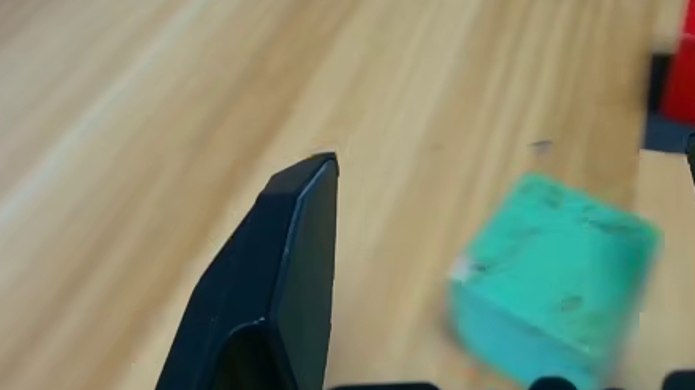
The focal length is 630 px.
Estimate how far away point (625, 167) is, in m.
0.22
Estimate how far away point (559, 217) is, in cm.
16.0
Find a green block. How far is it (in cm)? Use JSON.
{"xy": [548, 284], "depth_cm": 14.8}
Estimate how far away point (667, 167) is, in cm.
21.9
